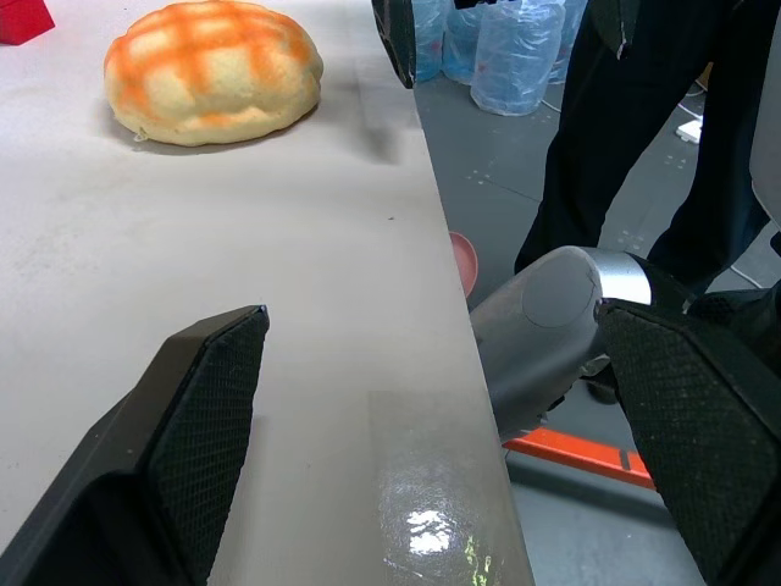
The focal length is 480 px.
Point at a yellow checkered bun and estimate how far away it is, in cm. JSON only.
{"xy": [212, 71], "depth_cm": 18.6}
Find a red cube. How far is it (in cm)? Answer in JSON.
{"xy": [22, 20], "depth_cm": 26.0}
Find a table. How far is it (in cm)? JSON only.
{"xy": [244, 267], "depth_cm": 15.5}
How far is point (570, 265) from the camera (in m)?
0.31
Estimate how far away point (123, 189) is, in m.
0.18
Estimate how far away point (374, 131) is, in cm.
21.6
